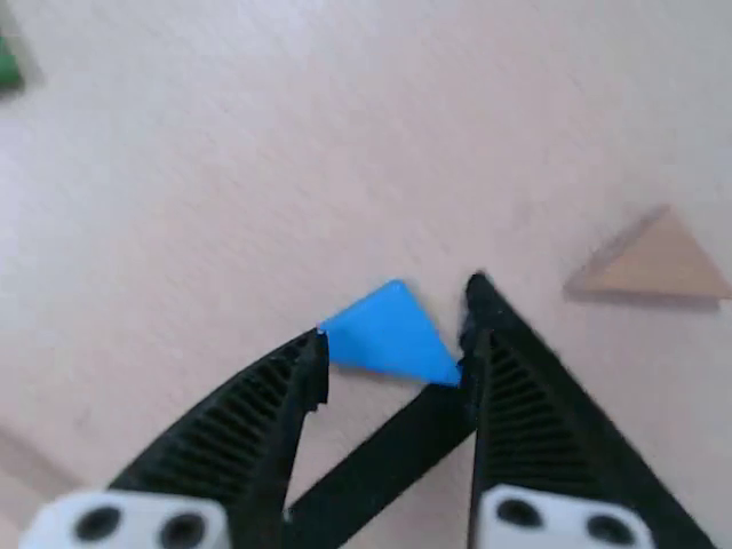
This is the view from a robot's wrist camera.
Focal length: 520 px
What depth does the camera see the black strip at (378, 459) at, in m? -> 0.143 m.
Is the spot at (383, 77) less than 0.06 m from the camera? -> Nope.
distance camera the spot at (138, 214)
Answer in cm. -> 13.2 cm.
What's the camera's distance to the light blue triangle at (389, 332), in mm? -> 137 mm.
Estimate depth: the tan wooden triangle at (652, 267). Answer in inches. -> 5.7 in.
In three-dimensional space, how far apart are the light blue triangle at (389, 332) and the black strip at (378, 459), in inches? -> 1.4 in.
